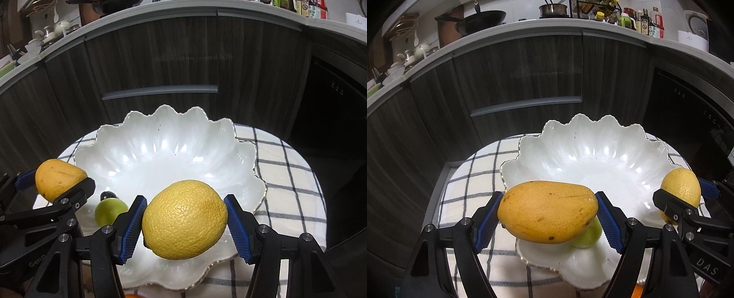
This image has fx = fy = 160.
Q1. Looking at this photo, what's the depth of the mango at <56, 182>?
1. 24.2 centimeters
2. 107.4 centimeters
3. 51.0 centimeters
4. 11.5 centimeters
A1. 4.

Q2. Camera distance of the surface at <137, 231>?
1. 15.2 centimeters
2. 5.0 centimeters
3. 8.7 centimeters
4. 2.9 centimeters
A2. 3.

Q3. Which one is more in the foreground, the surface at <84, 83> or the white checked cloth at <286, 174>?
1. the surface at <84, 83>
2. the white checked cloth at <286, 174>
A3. 2.

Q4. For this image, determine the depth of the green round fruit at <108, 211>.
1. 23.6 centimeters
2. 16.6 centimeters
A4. 2.

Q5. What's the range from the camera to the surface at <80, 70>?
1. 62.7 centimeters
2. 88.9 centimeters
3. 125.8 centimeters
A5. 1.

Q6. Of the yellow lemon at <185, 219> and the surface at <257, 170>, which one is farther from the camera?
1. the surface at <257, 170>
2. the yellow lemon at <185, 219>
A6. 1.

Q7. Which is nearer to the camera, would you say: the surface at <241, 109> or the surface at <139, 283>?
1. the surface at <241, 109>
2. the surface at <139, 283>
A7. 2.

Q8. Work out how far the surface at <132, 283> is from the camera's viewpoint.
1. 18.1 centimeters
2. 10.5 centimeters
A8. 2.

